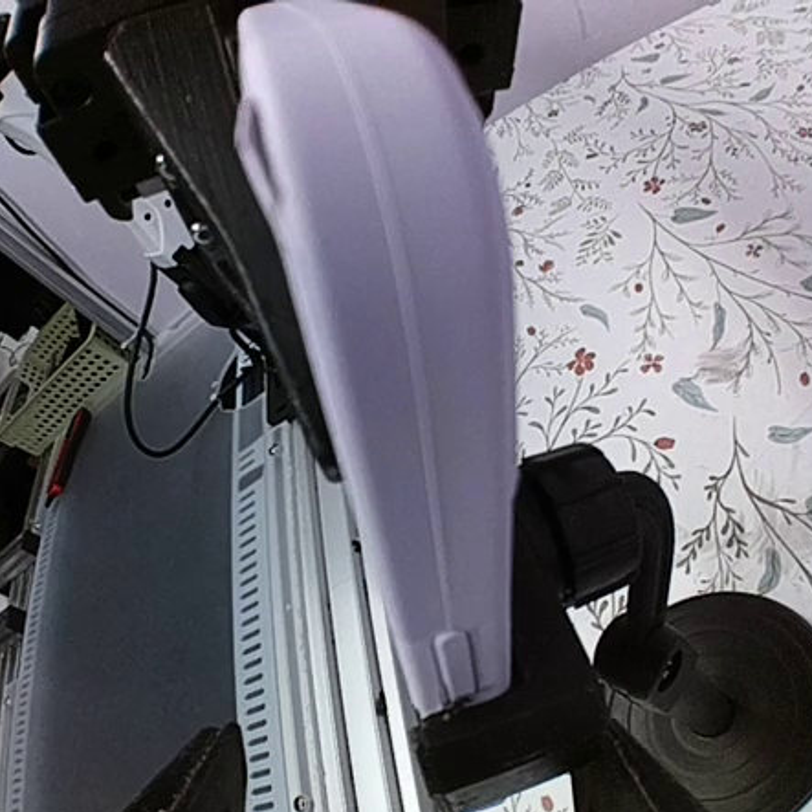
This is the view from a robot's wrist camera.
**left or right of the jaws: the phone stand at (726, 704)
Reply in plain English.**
My answer: right.

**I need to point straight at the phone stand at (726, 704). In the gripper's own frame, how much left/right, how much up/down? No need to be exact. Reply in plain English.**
Shift 5 in to the right and 4 in down.

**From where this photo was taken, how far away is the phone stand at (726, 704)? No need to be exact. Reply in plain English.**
Approximately 8 in.

